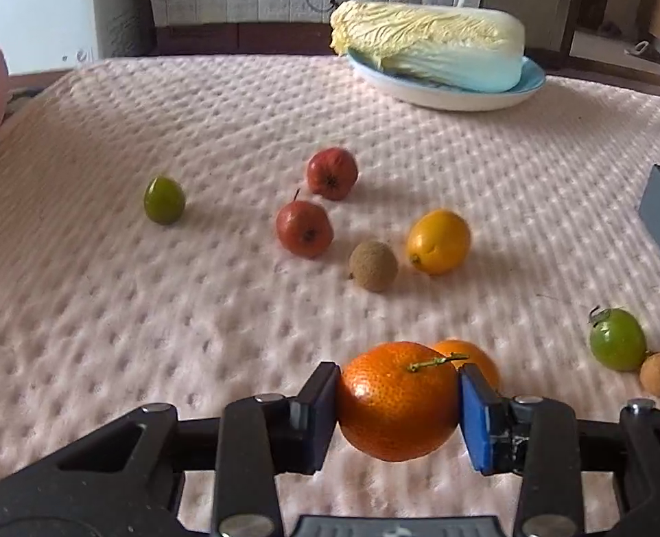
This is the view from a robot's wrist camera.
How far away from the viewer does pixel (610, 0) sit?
It's roughly 110.3 inches from the lens.

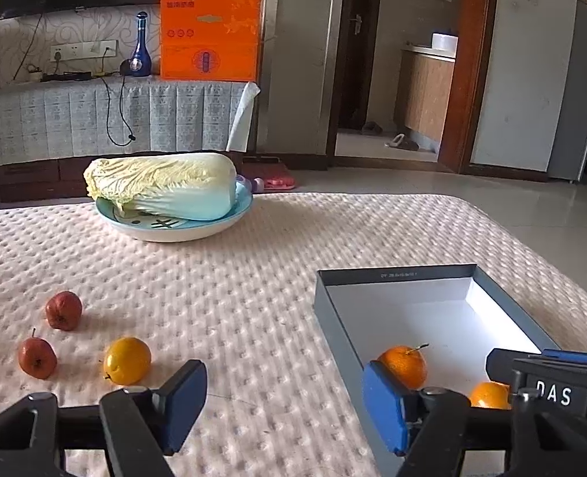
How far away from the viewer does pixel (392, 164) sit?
It's roughly 108.8 inches from the lens.

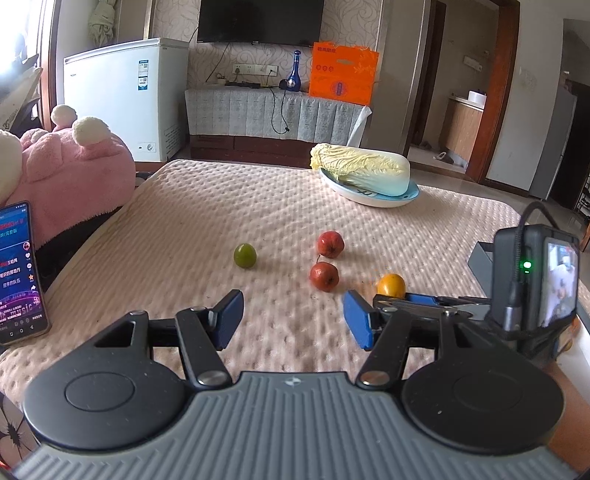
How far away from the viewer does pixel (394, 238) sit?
It's roughly 16.0 inches from the lens.

